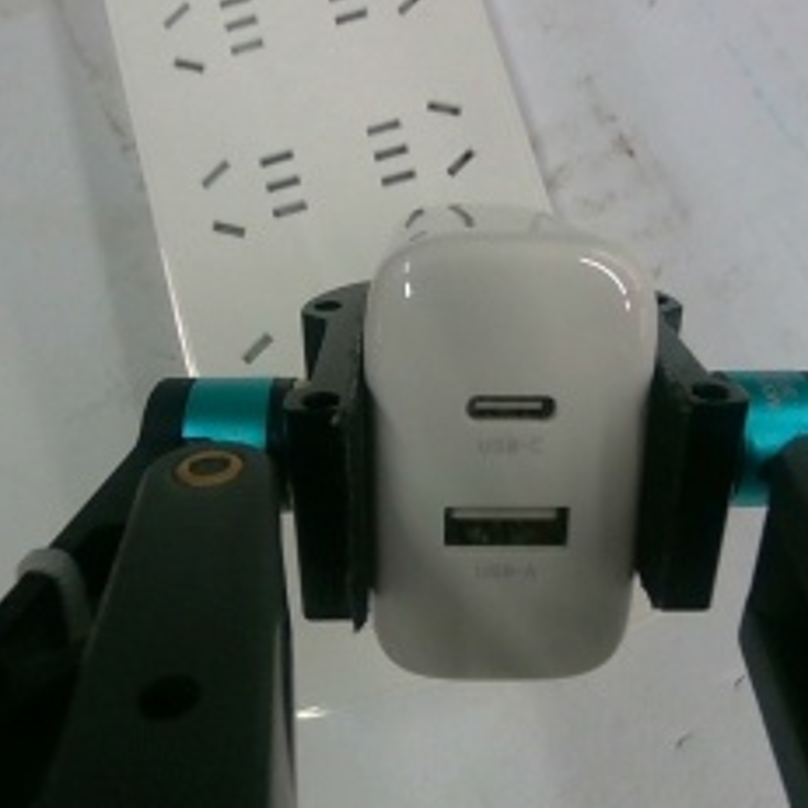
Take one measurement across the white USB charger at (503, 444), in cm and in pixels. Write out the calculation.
True size ≈ 3.2 cm
Endpoints: (376, 444), (641, 444)
Size in the image = 641 − 376 = 265 px
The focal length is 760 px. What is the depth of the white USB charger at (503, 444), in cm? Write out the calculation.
Depth = focal length × true size / size in the image = 760 × 3.2 / 265 = 9.2 cm
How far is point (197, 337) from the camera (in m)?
0.166
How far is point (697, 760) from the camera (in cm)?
17.3
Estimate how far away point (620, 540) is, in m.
0.096
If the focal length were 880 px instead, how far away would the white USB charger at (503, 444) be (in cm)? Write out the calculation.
Depth = focal length × true size / size in the image = 880 × 3.2 / 265 = 10.6 cm
